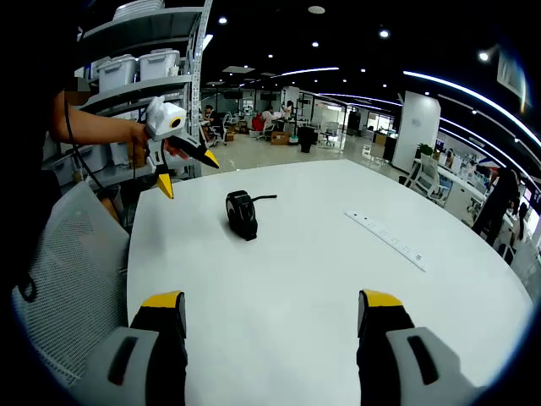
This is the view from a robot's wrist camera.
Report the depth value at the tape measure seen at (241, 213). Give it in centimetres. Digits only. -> 35.7
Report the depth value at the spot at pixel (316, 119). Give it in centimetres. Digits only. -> 523.3
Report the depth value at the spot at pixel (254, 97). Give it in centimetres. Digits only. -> 532.3
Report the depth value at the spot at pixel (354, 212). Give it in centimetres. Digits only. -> 50.4
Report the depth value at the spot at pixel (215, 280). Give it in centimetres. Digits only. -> 28.0
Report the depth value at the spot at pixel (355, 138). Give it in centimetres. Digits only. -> 515.4
